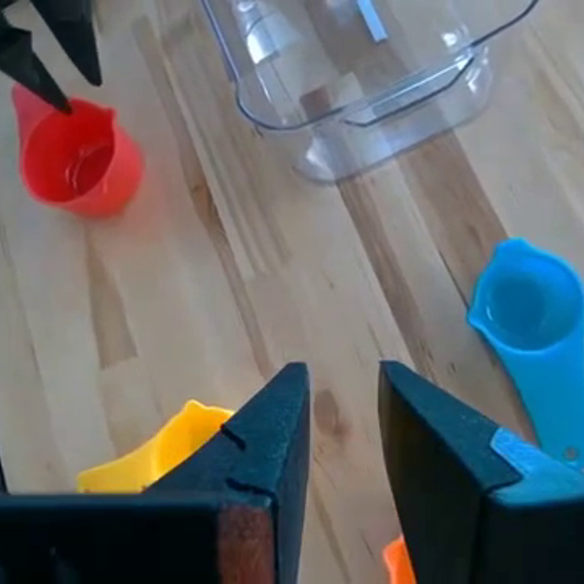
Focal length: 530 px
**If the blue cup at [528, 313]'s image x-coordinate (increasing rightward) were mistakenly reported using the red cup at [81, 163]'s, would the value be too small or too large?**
Too small.

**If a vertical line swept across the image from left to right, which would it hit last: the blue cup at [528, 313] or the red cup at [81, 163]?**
The blue cup.

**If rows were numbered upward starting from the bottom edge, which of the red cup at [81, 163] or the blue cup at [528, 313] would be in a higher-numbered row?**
The red cup.

